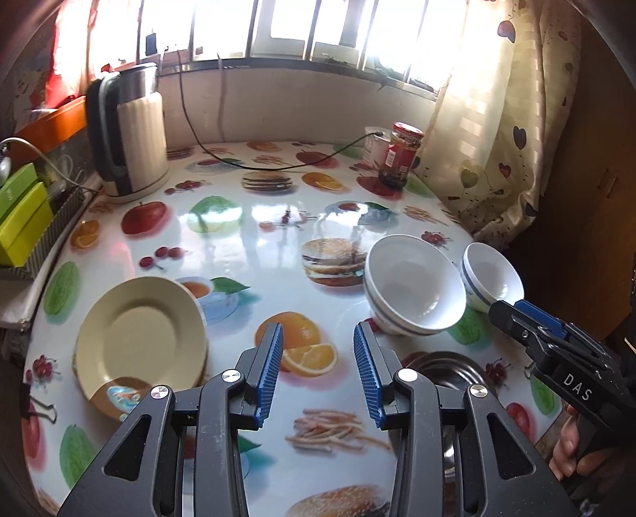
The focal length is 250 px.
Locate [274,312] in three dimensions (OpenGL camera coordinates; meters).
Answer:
(-0.043, -0.048, -0.249)

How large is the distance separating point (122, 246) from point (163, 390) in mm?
310

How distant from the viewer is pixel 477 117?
41.6cm

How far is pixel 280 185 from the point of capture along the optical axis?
418mm

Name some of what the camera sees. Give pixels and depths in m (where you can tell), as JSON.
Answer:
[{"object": "steel bowl", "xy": [437, 370], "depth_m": 0.197}, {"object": "rack", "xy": [55, 229]}, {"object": "electric kettle", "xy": [127, 131], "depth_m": 0.250}]

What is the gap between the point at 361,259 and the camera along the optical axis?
0.32 meters

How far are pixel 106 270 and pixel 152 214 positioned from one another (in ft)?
0.40

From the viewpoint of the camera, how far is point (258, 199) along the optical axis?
0.38 meters

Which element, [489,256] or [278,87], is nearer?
[489,256]

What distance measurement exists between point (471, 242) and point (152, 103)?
623mm

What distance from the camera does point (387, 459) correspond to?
16.1 cm

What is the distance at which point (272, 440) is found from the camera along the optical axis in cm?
16.5

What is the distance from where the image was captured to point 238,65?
1.304 ft

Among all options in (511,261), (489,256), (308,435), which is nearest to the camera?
(308,435)

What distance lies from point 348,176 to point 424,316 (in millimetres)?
349

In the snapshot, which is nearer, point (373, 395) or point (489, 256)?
point (373, 395)

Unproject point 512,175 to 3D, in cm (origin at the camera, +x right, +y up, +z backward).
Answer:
(59.2, 27.4, -51.8)

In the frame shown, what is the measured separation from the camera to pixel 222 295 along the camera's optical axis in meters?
0.25
